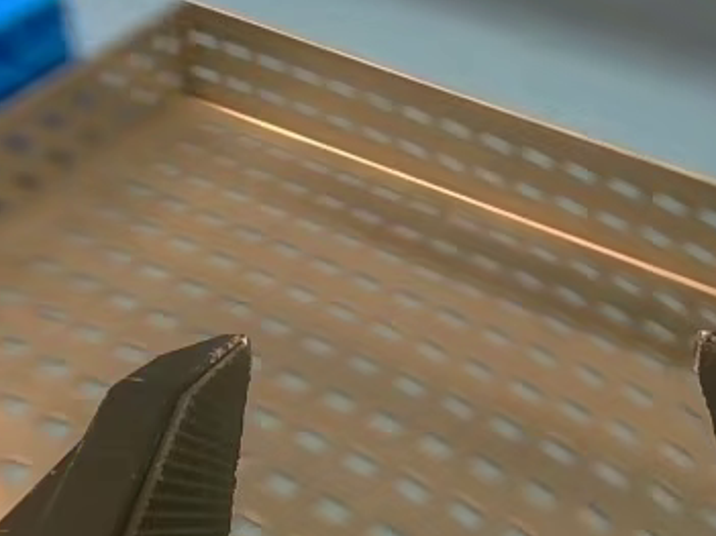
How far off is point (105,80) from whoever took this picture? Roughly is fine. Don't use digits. thirty centimetres
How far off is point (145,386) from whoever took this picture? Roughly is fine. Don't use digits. eight centimetres
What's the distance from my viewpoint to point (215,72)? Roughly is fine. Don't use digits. thirty-three centimetres
